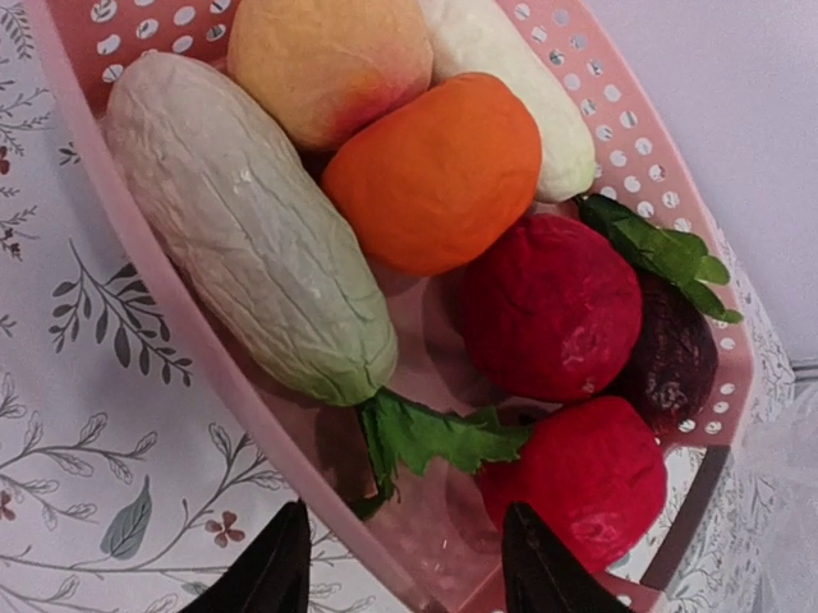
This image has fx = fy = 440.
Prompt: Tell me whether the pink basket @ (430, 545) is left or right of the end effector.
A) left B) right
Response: B)

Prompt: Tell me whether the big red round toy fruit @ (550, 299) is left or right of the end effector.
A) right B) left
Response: A)

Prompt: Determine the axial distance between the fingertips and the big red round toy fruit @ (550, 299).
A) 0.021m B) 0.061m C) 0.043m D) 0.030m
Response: B)

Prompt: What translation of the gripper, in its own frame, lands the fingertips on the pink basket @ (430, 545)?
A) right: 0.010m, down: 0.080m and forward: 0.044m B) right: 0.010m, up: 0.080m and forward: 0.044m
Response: A)

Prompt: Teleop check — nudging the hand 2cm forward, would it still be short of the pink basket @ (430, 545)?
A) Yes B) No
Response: A)

